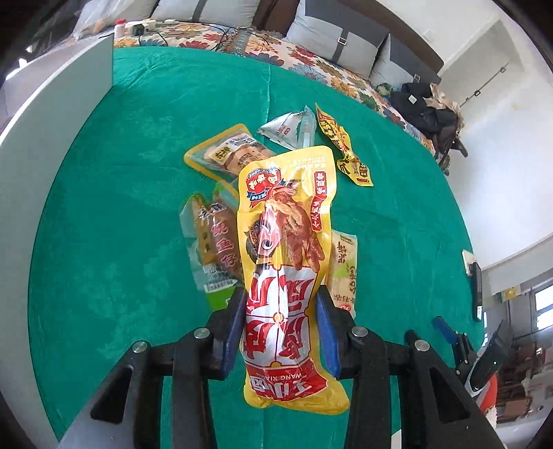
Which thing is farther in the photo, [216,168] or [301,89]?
[301,89]

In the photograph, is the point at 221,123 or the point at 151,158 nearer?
the point at 151,158

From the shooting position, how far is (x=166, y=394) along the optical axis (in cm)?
11.3

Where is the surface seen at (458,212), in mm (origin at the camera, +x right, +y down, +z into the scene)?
(589, -82, 513)

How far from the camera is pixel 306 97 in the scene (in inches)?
14.18

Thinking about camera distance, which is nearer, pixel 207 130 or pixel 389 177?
pixel 207 130

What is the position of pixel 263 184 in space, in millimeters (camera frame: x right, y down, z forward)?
(-9, -30, 118)

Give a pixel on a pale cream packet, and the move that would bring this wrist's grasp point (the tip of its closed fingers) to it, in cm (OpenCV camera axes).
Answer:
[344, 273], offset (6.6, 0.1, 7.5)

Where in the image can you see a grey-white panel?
[52, 145]

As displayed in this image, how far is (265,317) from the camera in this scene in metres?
0.095

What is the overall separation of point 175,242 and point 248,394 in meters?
0.132

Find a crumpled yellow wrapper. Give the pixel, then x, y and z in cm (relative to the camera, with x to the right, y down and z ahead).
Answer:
[342, 149], at (9.9, -13.8, 30.2)

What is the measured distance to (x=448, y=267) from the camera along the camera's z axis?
0.346 metres

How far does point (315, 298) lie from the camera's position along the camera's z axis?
0.105 m

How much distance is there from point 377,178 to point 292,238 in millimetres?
303

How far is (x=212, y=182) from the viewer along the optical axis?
0.203 meters

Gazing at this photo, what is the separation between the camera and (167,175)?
186mm

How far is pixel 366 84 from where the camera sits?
91.7cm

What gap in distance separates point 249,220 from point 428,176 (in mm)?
601

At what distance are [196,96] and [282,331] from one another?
0.318 meters

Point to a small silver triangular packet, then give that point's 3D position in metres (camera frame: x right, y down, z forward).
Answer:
(282, 130), at (0.004, -0.138, 0.249)

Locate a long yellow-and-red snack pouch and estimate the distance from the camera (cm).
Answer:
(287, 249), 10.2 cm
